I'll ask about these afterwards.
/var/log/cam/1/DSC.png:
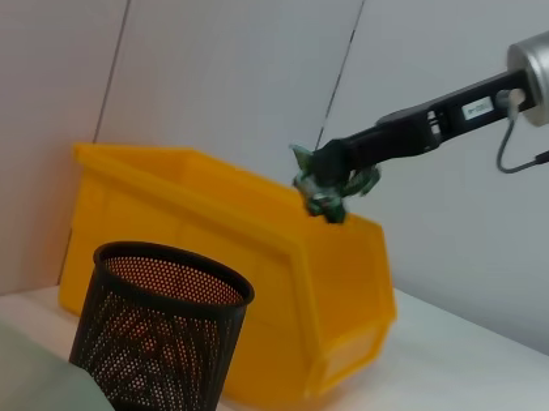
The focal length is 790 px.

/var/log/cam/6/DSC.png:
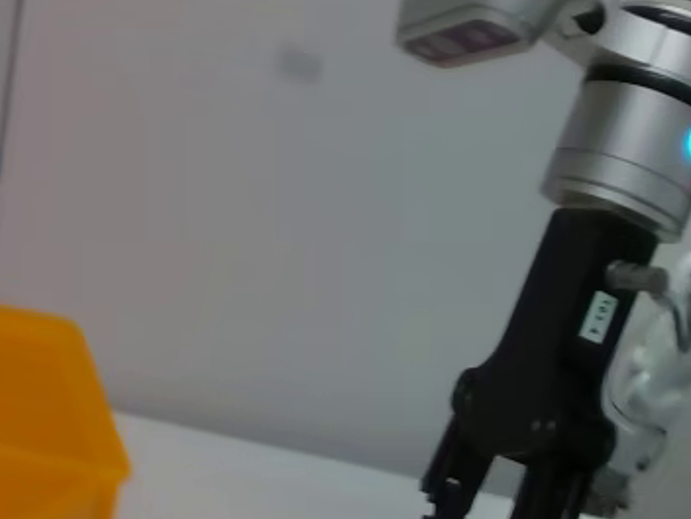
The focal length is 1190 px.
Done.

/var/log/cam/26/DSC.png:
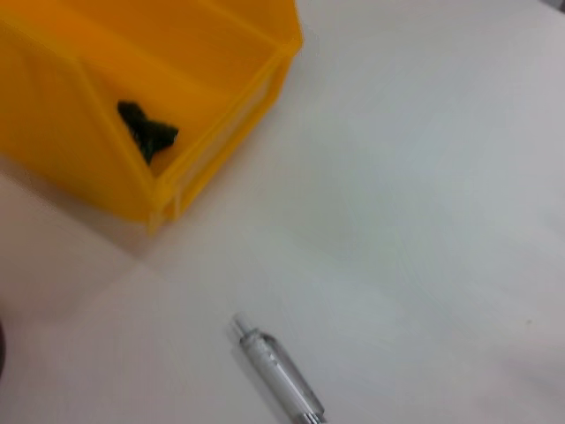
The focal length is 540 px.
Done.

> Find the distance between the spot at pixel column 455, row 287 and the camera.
The spot at pixel column 455, row 287 sits about 0.307 meters away.
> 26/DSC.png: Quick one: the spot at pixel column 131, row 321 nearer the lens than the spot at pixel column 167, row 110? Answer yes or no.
yes
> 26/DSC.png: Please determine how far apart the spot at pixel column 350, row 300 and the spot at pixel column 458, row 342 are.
Looks like 0.061 meters.
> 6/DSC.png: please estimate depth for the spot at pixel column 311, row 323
About 0.836 meters from the camera.
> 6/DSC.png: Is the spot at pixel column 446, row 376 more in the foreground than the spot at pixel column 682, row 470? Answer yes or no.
yes
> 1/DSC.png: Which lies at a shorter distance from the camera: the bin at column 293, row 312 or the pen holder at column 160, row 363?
The pen holder, by the look of it.
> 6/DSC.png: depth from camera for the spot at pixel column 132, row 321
The depth is 0.853 meters.
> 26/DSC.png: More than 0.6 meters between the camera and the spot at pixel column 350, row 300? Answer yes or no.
no
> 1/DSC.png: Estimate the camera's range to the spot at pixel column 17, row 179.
The depth is 0.534 meters.
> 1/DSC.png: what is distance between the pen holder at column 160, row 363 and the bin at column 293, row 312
Close to 0.118 meters.
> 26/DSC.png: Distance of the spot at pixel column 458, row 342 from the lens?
About 0.288 meters from the camera.
